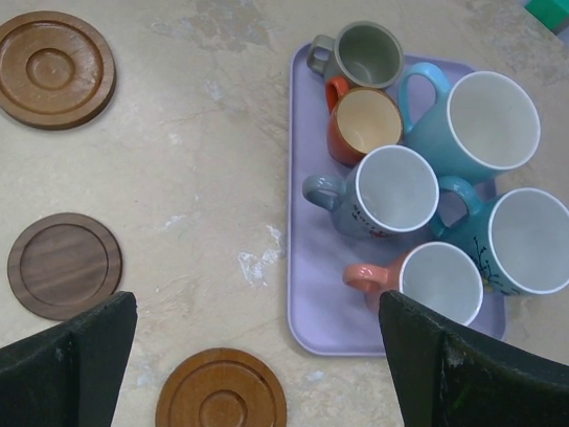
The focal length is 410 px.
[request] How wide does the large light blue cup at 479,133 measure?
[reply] about 4.4 inches
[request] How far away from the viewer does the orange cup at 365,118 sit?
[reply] about 14.1 inches
